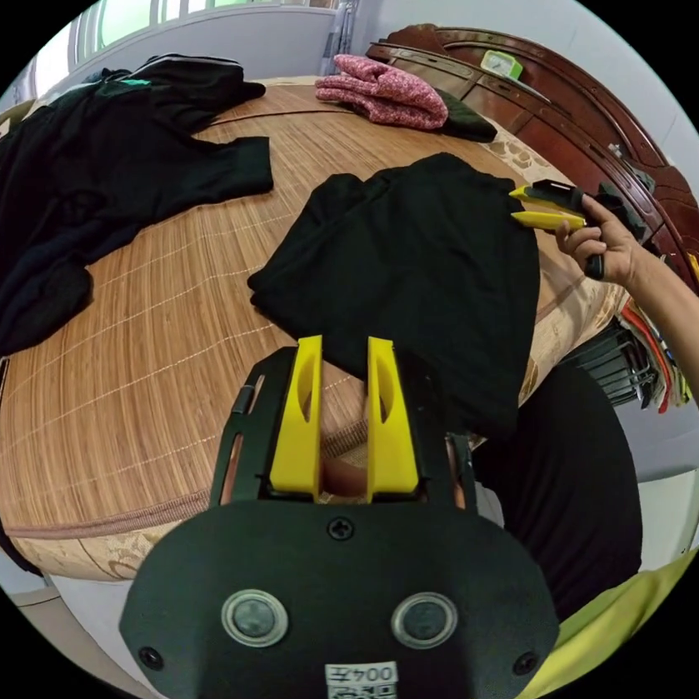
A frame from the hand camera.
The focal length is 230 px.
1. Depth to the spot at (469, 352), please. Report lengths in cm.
about 21.3 cm
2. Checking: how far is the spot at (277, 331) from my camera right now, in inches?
about 8.2 in
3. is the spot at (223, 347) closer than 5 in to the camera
no
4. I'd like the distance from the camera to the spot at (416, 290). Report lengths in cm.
about 21.9 cm
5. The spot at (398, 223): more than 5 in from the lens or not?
yes
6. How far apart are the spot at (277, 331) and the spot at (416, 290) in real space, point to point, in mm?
about 138 mm
